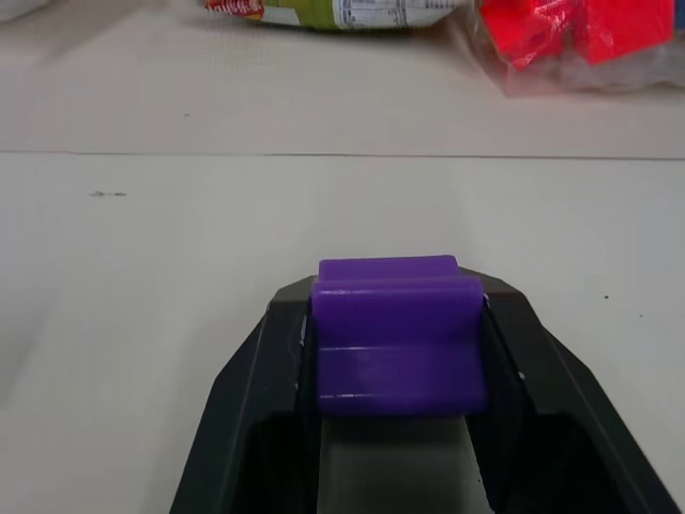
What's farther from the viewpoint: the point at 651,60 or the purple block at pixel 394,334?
The point at 651,60
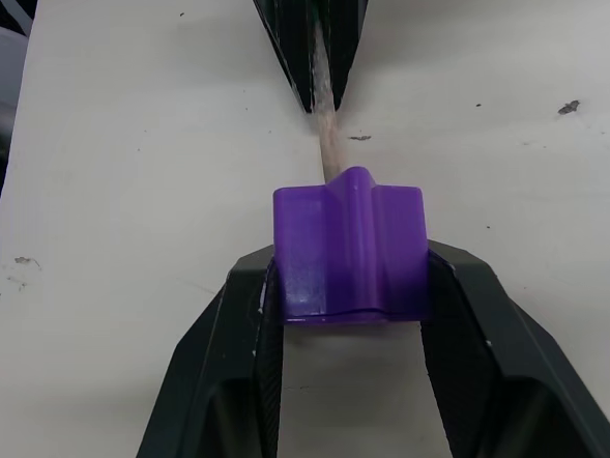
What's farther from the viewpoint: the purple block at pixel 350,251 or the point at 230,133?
The point at 230,133
